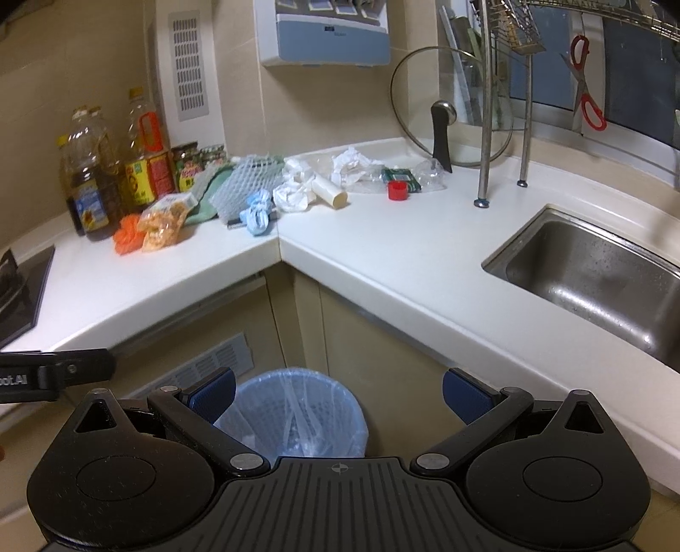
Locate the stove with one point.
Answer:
(21, 293)

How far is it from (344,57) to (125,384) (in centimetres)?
69.5

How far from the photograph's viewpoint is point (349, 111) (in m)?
0.67

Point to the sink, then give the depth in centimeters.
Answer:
(595, 271), 48.5 centimeters

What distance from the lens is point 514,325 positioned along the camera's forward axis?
0.25 m

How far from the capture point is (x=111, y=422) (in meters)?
0.06

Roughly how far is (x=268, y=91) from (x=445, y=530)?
0.67m

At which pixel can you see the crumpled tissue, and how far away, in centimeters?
[290, 196], 48.9 centimeters

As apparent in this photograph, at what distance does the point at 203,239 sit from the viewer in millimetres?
443

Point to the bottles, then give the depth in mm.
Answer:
[107, 170], 478 mm

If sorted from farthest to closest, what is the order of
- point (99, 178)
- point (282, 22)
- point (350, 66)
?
point (350, 66) → point (99, 178) → point (282, 22)

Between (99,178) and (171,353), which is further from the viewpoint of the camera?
(99,178)

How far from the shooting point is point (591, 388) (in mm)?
183

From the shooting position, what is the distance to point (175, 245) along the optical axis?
0.44 meters

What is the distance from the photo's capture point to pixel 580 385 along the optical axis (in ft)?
0.62

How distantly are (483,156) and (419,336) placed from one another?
1.143 feet

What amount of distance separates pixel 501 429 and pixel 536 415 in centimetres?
1.8

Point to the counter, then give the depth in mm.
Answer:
(383, 254), 369 mm

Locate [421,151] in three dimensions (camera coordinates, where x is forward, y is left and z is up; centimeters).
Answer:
(81.3, -23.9, 39.9)

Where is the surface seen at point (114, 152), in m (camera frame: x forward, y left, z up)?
(0.489, 0.460, 0.290)

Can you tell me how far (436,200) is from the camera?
52.0 cm

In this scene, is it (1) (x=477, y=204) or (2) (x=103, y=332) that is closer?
(2) (x=103, y=332)

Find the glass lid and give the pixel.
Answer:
(446,106)
